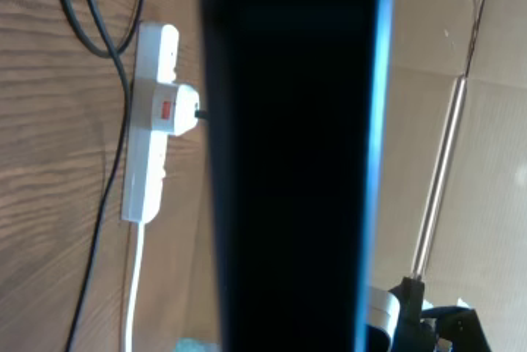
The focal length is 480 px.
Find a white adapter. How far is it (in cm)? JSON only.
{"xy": [164, 104], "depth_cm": 45.7}
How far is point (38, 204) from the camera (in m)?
0.333
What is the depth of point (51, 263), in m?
0.366
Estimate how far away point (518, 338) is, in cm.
95.3
